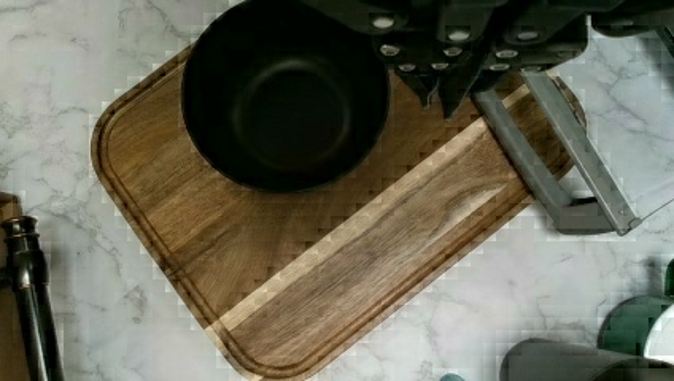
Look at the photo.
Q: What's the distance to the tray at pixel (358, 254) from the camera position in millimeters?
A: Roughly 438 mm.
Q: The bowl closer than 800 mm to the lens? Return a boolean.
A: true
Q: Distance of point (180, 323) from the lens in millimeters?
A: Close to 448 mm.
